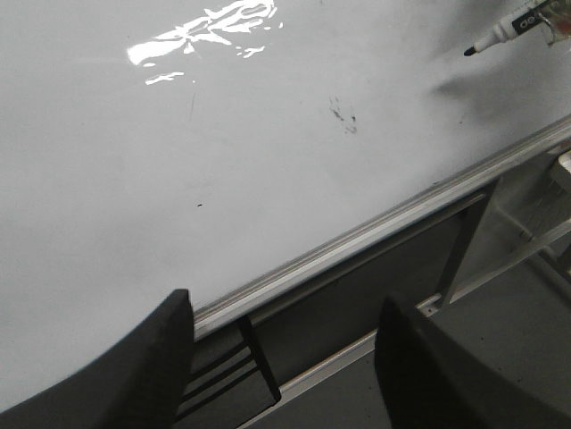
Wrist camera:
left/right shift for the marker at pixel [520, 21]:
13.8 centimetres right
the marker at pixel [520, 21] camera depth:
25.5 centimetres
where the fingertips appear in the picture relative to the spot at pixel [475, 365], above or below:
Above
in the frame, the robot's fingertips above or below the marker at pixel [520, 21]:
Below
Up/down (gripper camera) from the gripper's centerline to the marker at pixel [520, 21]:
Up
